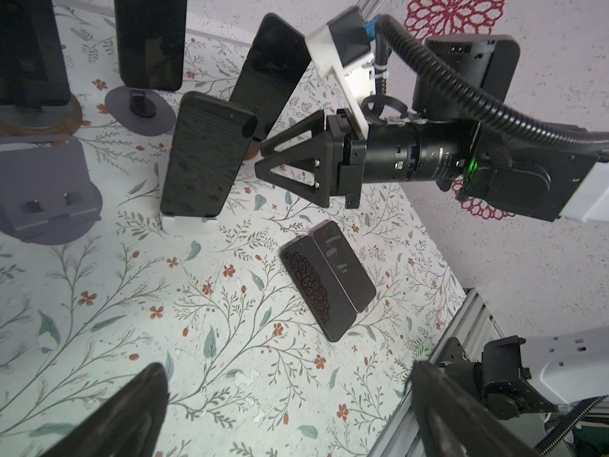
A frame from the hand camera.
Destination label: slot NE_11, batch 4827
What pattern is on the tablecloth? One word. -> Floral
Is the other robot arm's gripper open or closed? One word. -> Open
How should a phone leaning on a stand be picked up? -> Grip its side edges gently, then lift.
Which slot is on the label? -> The label gives slot NE_11.
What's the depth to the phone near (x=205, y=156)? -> 263 mm
